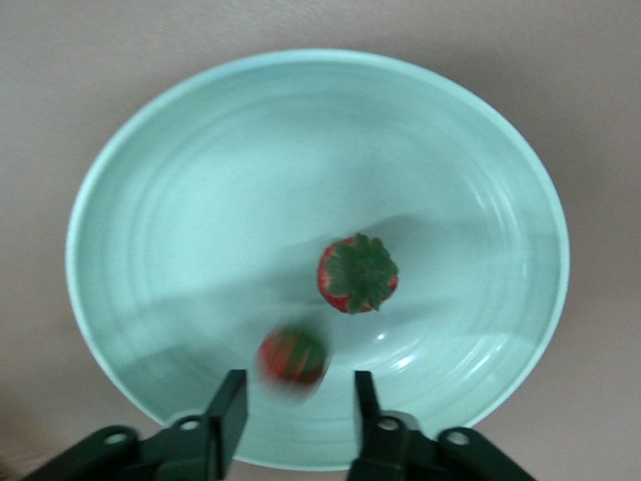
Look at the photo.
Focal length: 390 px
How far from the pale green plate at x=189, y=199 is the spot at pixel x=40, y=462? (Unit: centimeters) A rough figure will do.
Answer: 21 cm
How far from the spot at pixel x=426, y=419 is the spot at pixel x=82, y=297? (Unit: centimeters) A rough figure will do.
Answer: 17 cm
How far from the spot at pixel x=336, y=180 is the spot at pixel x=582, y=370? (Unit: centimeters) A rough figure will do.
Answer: 17 cm
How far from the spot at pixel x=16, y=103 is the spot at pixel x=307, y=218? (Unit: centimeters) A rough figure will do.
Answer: 12 cm
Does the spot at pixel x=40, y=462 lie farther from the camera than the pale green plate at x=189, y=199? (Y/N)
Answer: Y
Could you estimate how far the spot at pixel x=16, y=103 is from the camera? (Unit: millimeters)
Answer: 143 mm
